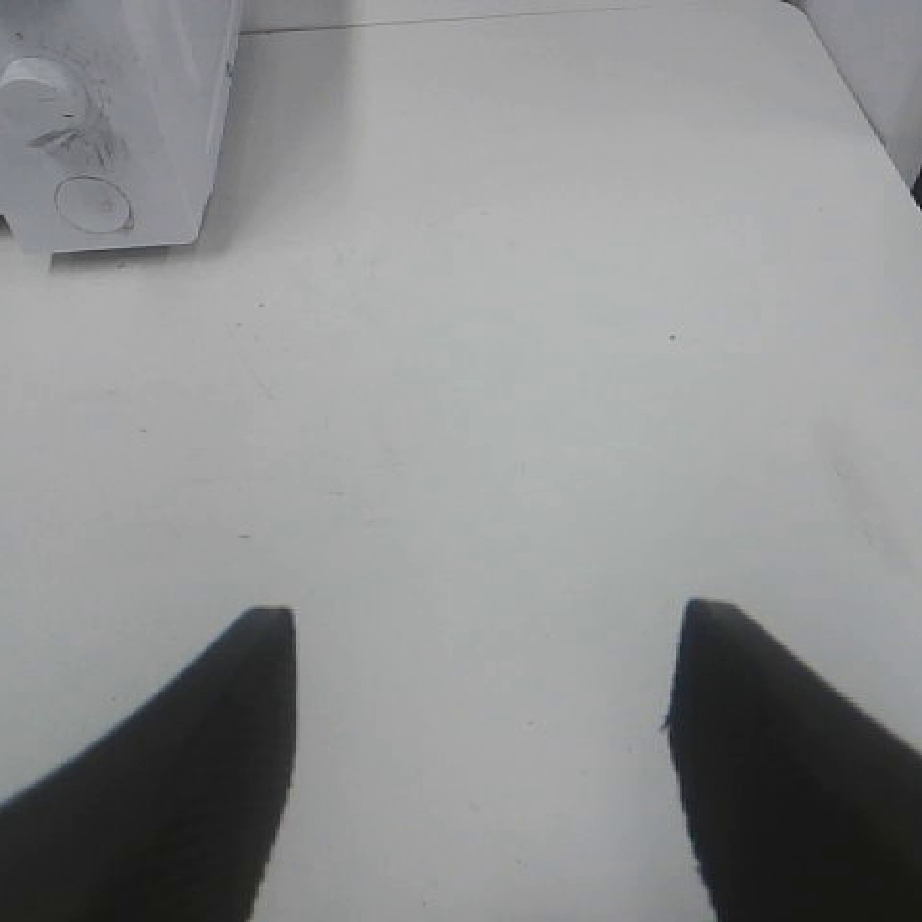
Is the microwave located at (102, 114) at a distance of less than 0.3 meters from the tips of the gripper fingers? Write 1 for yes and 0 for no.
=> 0
